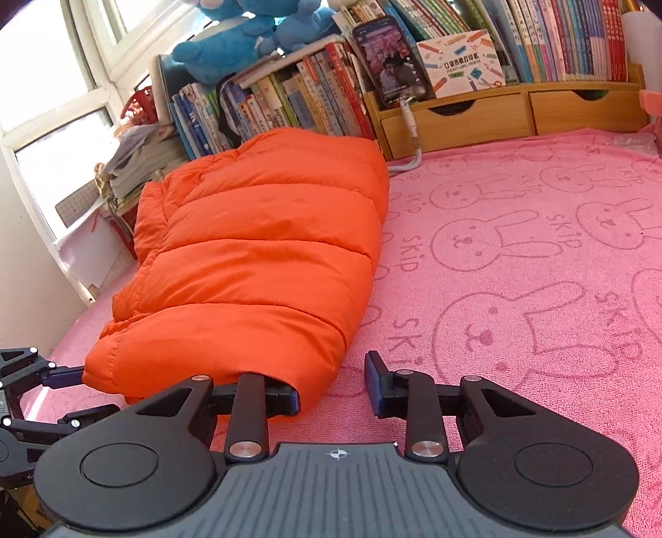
Check whether the spot at (106, 398) lies at a greater depth than the jacket at (257, 257). Yes or no? Yes
Check whether the phone at (391, 58) lies at a greater depth than the spot at (281, 167). Yes or no? Yes
Check whether the spot at (267, 45) lies at a greater depth than the spot at (392, 260). Yes or no? Yes
Check whether the spot at (539, 258) lies at a greater depth than the spot at (507, 368). Yes or no? Yes
Quick one: depth of the spot at (577, 354)? Around 0.120 m
How far is the phone at (391, 58) to the spot at (507, 368)? Around 0.476 m
